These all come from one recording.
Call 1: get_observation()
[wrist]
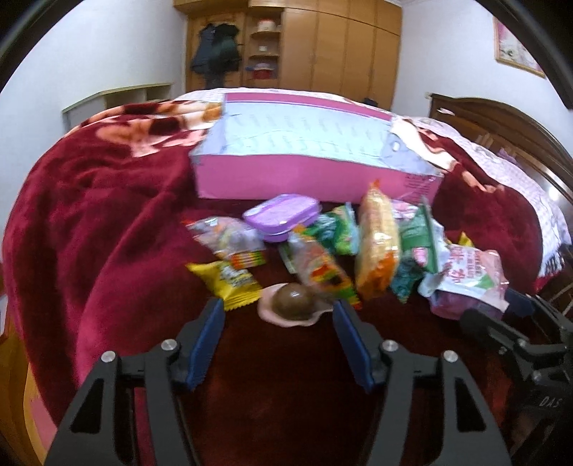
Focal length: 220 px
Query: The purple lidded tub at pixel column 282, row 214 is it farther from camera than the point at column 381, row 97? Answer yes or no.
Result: no
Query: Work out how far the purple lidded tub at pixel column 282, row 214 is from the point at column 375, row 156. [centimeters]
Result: 27.8 cm
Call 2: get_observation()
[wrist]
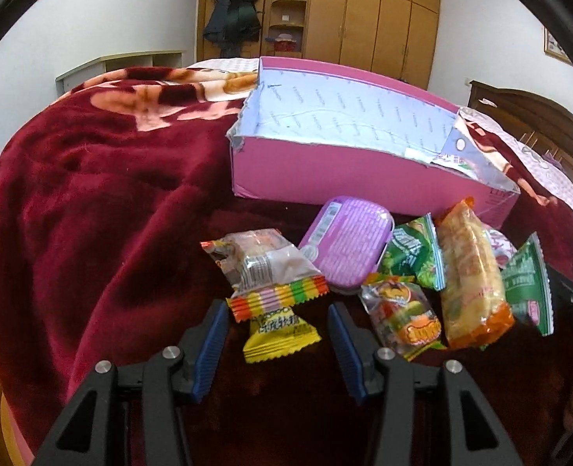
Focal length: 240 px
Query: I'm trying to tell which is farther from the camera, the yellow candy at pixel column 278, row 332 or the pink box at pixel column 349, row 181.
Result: the pink box
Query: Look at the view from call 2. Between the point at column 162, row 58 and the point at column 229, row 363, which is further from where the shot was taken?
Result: the point at column 162, row 58
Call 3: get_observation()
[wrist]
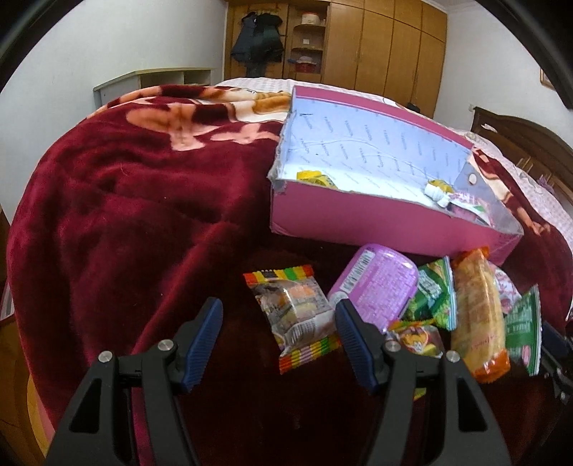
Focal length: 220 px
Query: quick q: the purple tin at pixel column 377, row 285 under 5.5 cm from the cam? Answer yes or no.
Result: no
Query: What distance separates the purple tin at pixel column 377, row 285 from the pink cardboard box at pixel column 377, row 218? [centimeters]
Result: 4.6 cm
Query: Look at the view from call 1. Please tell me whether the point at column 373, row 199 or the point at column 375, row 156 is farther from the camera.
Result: the point at column 375, row 156
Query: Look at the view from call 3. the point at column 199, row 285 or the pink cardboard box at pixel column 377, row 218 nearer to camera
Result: the point at column 199, row 285
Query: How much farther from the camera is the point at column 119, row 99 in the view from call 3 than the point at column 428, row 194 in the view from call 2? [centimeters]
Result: 8.4 cm
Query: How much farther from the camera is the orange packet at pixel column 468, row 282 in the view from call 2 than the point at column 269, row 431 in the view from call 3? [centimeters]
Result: 2.7 cm
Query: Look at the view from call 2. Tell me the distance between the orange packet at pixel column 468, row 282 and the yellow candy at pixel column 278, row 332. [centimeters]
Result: 10.5 cm
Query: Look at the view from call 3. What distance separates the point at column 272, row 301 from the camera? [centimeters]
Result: 11.4 cm
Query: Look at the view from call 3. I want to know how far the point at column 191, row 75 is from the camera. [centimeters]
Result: 136.1 cm
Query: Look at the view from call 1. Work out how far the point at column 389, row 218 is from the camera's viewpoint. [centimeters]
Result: 14.1 cm
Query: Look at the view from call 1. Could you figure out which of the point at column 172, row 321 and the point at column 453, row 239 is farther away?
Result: the point at column 453, row 239
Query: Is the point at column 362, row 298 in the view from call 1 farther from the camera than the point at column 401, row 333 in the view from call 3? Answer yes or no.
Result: yes
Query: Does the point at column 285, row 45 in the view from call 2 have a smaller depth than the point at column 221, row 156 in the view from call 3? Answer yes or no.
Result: no
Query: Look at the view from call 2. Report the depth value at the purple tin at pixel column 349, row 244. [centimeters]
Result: 12.9 cm
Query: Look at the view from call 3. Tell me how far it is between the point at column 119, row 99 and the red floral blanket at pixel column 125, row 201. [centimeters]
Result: 28.1 cm
